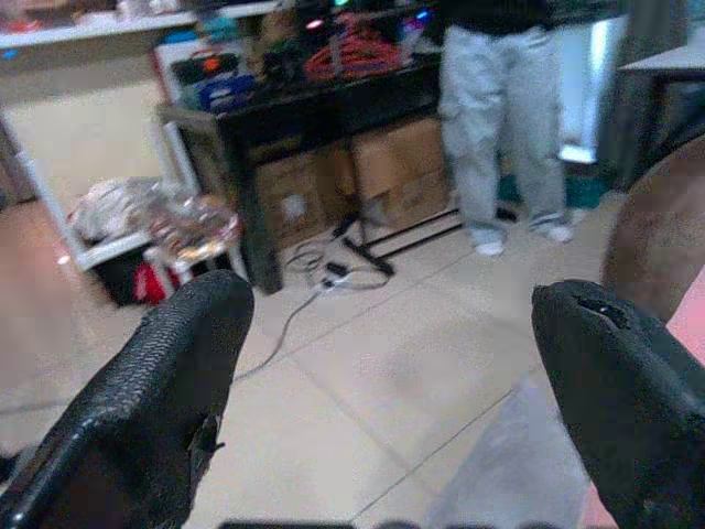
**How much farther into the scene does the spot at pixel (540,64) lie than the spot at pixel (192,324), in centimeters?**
128.4 cm

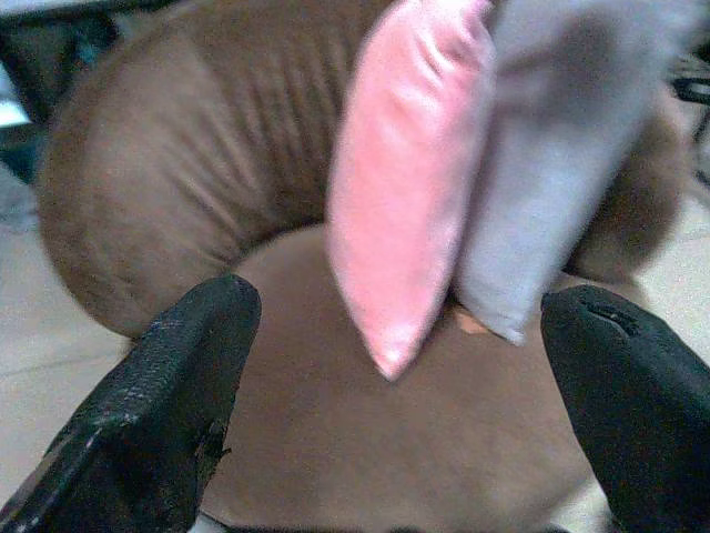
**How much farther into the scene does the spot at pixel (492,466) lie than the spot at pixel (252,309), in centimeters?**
40.0 cm

